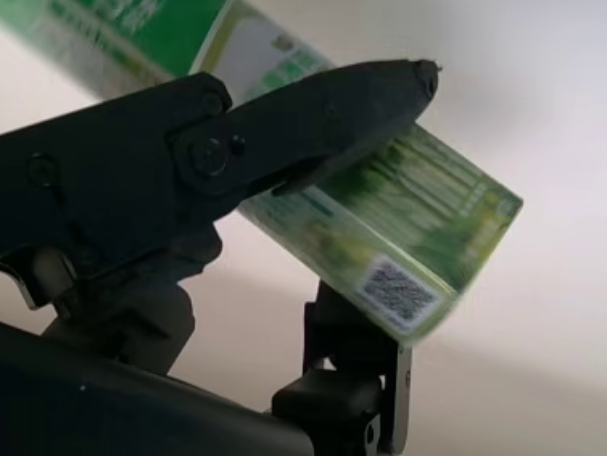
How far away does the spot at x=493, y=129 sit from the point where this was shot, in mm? 225
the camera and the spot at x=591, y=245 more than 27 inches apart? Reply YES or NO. NO.
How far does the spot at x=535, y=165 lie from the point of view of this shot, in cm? 23.6
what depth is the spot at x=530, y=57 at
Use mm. 194
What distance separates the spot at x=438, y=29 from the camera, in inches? 7.7
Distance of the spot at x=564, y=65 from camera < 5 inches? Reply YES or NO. NO.
